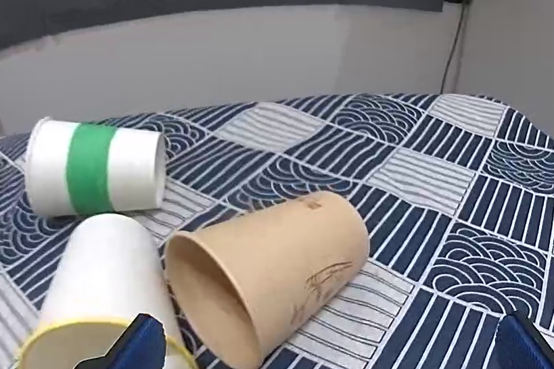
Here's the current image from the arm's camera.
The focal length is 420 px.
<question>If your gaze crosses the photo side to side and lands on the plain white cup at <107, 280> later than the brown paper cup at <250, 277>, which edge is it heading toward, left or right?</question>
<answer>Left.</answer>
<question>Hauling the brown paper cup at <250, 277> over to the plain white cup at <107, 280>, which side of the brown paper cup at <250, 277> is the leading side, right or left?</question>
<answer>Left.</answer>
